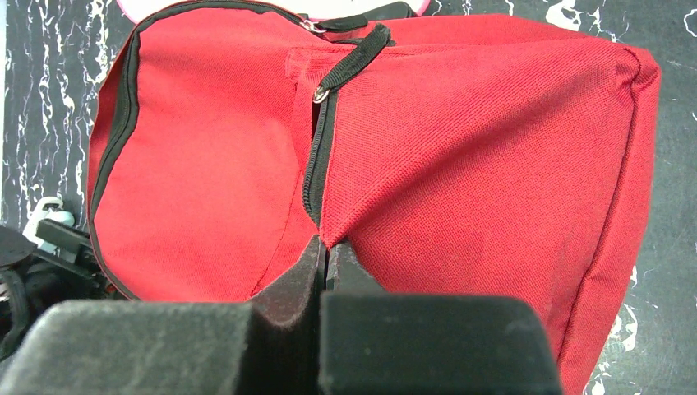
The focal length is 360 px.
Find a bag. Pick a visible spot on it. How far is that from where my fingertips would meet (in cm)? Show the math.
Where the fingertips would meet: pixel (330, 243), depth ≈ 14.9 cm
Bag: pixel (436, 139), depth ≈ 15.7 cm
Forward = object depth − fingertip depth = 15.7 − 14.9 = 0.8 cm
Right of the fingertips ≈ 4.7 cm
Down from the fingertips ≈ -4.5 cm
Total distance = √(forward² + right² + down²) = √(0.8² + 4.7² + (-4.5)²) = 6.6 cm
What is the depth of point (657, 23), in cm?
28.9
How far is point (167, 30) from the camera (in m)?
0.274
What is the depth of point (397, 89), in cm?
17.4
